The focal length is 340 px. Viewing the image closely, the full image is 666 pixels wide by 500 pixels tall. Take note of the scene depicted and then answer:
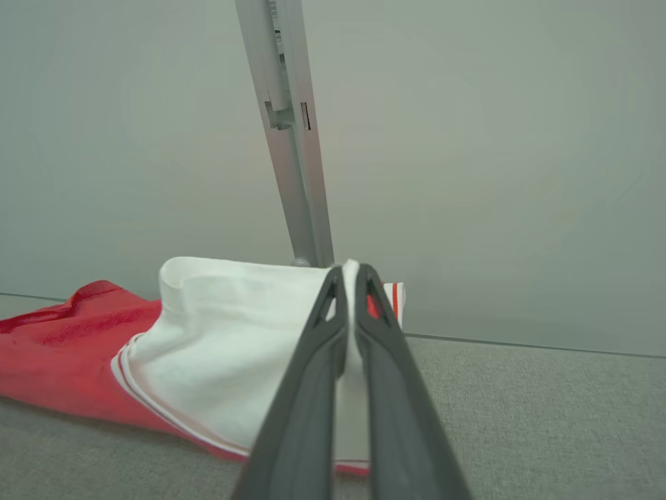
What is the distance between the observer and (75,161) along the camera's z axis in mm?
571

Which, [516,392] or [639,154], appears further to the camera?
[639,154]

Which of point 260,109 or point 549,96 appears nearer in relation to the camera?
point 549,96

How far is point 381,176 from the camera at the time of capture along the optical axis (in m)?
0.461

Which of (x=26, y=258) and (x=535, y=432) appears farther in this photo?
(x=26, y=258)

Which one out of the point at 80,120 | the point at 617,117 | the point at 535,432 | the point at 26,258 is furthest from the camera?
the point at 26,258

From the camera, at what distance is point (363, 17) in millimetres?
364

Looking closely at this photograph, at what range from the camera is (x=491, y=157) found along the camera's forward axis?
41.4cm

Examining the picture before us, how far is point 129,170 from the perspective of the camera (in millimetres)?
559

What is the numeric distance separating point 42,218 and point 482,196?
2.622 feet

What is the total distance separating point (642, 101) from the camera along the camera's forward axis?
0.345m

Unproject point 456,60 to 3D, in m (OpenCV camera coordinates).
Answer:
(0.135, -0.206, 0.366)

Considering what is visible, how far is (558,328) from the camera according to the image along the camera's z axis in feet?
1.749

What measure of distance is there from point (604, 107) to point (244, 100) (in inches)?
16.79

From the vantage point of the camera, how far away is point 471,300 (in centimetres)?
54.2

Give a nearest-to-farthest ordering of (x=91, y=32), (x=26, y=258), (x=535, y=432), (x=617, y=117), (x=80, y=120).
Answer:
(x=535, y=432) → (x=617, y=117) → (x=91, y=32) → (x=80, y=120) → (x=26, y=258)

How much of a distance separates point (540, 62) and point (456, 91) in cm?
8.7

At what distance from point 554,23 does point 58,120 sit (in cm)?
68.9

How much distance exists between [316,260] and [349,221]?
3.95 inches

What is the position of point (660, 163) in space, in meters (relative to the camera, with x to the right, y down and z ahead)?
(0.376, -0.099, 0.374)

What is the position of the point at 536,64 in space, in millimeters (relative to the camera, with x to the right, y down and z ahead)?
(215, -196, 350)

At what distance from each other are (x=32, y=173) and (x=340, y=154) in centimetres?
57.3

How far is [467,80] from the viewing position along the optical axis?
0.374 m
